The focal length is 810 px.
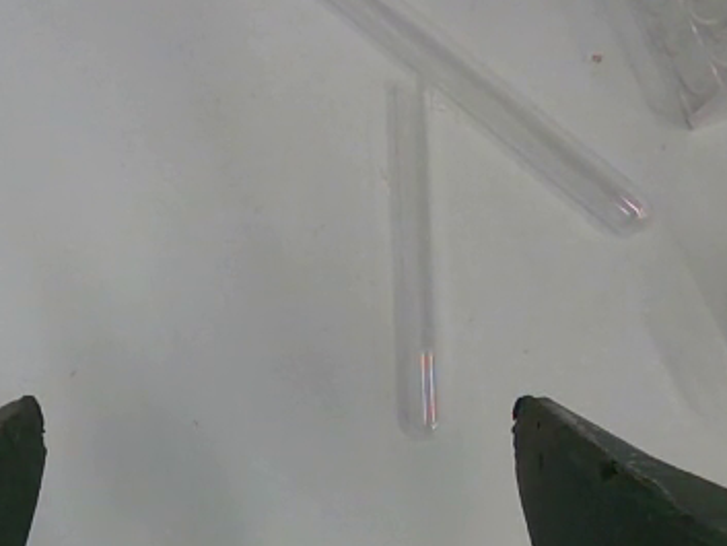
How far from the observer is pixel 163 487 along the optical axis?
312 millimetres

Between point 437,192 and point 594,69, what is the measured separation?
8.6 cm

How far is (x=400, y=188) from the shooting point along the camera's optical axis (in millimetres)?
342

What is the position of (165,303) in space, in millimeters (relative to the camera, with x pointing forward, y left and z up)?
(329, 82, -13)

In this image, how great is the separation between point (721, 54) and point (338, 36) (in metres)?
0.161

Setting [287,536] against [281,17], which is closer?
[287,536]

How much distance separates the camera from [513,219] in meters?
0.340

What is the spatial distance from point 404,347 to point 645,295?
0.323 feet

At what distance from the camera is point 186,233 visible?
0.336 meters

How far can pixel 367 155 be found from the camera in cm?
34.5

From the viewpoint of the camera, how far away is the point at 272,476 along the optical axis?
12.36 inches

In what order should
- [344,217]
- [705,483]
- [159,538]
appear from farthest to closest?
[344,217]
[159,538]
[705,483]

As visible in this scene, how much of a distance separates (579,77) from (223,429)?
209 millimetres

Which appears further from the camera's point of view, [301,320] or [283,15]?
[283,15]

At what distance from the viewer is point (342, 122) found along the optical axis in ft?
1.143

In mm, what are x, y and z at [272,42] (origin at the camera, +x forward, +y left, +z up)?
(357, 40, 100)

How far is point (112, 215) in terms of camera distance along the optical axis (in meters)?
0.337

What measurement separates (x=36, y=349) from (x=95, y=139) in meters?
0.095

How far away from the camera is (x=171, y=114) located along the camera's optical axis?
0.348m

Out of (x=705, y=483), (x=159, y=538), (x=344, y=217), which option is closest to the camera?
(x=705, y=483)

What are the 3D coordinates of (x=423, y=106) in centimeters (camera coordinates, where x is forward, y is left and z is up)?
(35.1, -2.4, 7.0)

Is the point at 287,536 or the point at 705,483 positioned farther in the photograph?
the point at 287,536

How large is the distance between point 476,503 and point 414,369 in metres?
0.057
